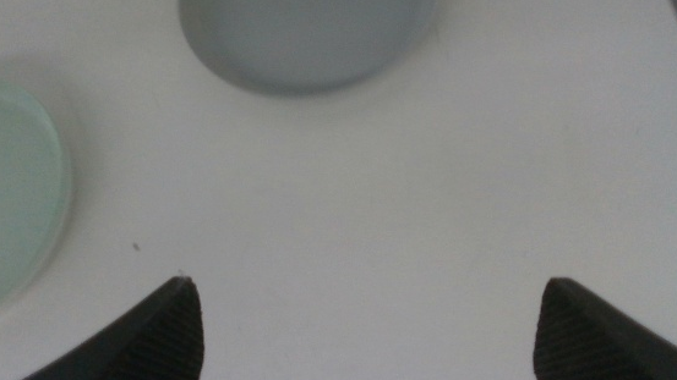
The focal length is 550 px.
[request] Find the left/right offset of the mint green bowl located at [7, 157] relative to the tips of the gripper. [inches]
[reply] left 9.3 in
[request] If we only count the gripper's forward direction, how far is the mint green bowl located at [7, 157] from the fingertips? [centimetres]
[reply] 26.5 cm
